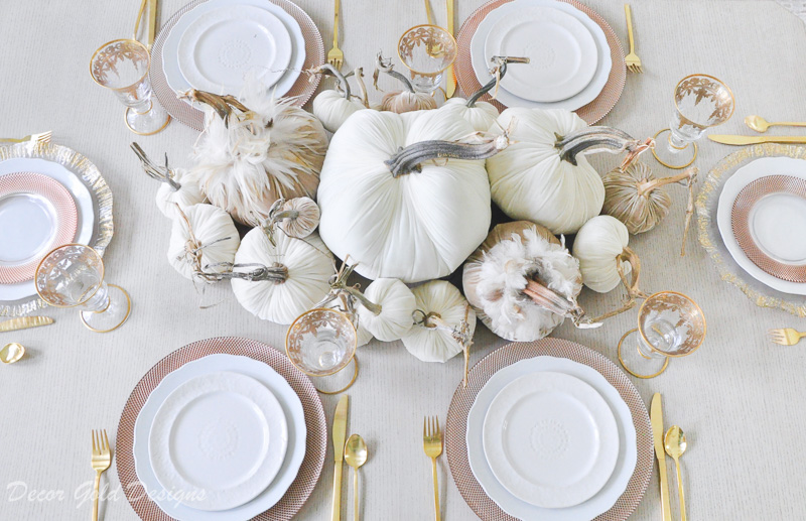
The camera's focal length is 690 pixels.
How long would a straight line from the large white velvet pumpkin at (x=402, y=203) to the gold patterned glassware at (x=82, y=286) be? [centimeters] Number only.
54
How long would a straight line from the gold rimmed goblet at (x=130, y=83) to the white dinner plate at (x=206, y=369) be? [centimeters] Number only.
53
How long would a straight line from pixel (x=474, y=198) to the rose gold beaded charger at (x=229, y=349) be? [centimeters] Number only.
45
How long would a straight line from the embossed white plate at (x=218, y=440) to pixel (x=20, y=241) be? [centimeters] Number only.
48
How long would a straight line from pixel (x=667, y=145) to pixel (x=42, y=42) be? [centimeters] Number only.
119
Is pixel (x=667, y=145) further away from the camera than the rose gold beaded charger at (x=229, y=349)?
yes
